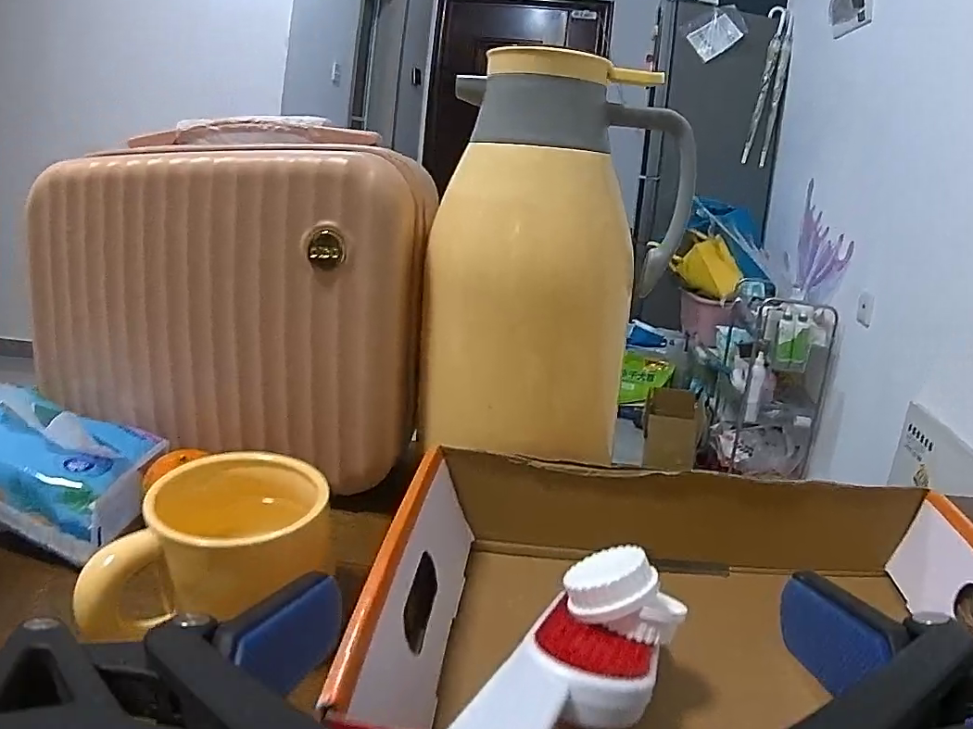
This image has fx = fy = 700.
If the yellow mug were perfectly sharp in this shot, would any blur on the tall yellow thermos jug come from it being in front of the focus or behind the focus?
behind the focus
Would the lens need a shorter focus distance for the yellow mug than for the tall yellow thermos jug?
yes
Seen from the camera, does reaching the tall yellow thermos jug from its left put the hand between the yellow mug and the tall yellow thermos jug?
yes
If the yellow mug were pushed directly away from the tall yellow thermos jug, would it move to the left or right in the image?
left
